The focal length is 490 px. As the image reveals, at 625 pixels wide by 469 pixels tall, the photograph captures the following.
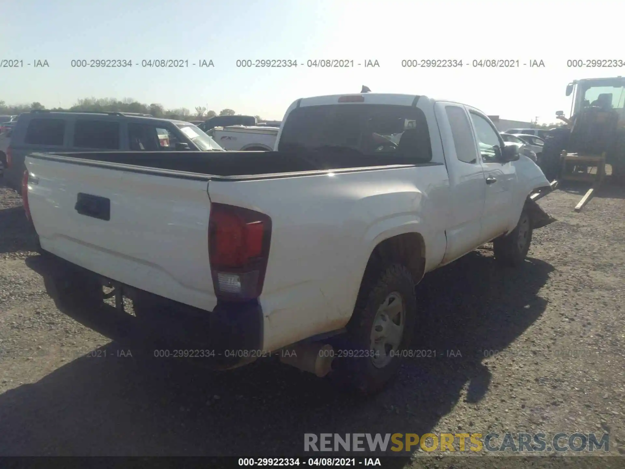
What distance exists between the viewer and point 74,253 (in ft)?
10.1

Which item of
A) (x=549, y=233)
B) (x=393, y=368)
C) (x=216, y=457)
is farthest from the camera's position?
(x=549, y=233)

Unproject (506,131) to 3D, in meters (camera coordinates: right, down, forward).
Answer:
(10.11, -5.36, 25.67)

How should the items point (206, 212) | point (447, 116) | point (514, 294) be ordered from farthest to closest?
point (514, 294)
point (447, 116)
point (206, 212)

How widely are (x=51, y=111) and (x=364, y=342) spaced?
26.6ft

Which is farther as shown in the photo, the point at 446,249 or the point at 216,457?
the point at 446,249

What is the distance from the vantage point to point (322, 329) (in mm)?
2727

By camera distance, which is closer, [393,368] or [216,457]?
[216,457]

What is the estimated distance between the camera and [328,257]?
2629mm

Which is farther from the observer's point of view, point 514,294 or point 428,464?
point 514,294

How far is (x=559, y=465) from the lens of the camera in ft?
9.02

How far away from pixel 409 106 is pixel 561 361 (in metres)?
2.42

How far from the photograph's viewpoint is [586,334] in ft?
14.3

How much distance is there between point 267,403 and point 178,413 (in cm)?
56

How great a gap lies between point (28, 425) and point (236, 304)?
1.65 m

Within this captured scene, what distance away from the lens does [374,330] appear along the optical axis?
3232 millimetres

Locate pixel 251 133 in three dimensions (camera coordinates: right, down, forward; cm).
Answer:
(-159, -265, 1288)

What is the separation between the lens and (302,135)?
4.83 meters

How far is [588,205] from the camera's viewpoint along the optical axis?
11.0m

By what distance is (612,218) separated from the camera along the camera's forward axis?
9516 mm

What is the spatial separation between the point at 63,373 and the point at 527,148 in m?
17.8

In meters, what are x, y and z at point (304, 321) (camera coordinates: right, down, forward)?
(-0.04, 0.46, 2.58)

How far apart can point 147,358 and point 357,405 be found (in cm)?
156
